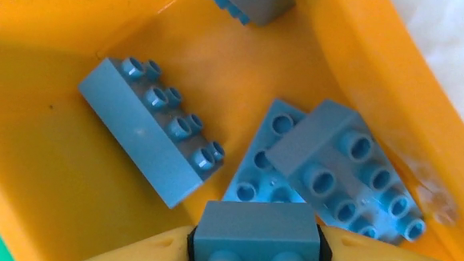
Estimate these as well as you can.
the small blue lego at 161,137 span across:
34 mm
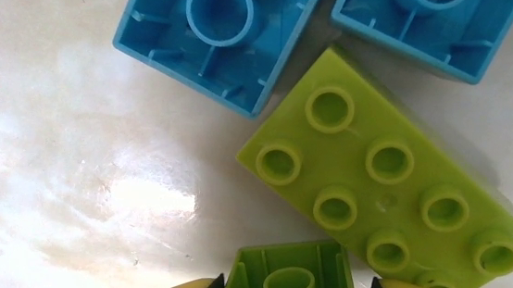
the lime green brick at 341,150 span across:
31 mm
